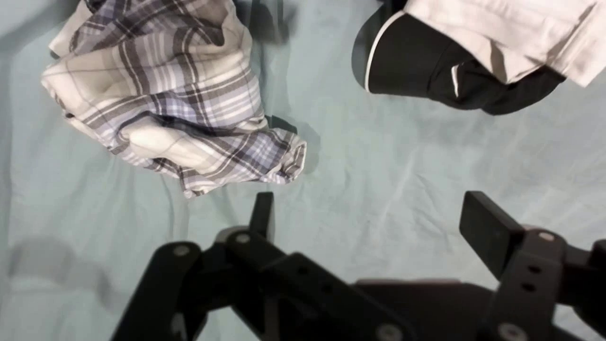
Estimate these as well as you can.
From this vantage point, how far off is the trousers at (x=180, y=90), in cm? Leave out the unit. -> 32.4
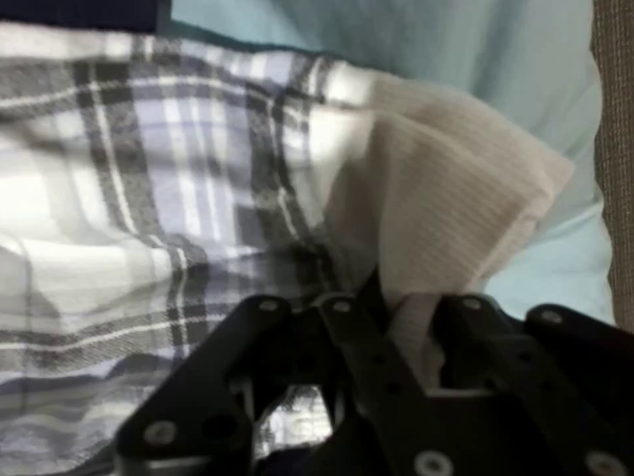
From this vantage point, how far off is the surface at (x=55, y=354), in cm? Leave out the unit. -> 17.7
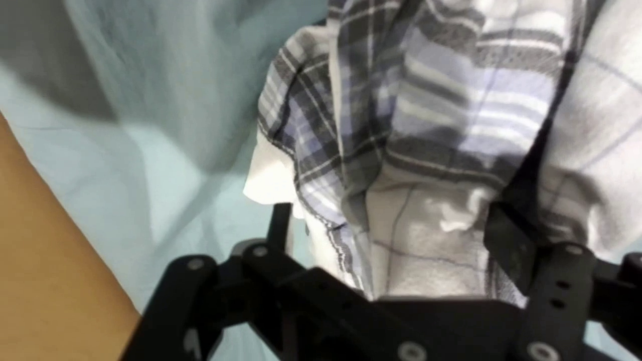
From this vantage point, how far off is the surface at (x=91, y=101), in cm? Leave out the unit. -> 22.6
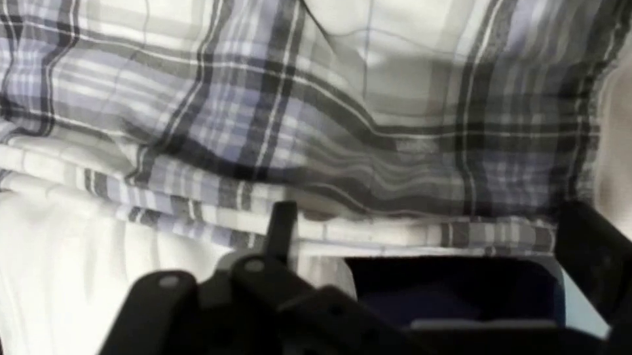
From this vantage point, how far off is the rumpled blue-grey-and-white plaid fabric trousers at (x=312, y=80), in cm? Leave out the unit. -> 20.8
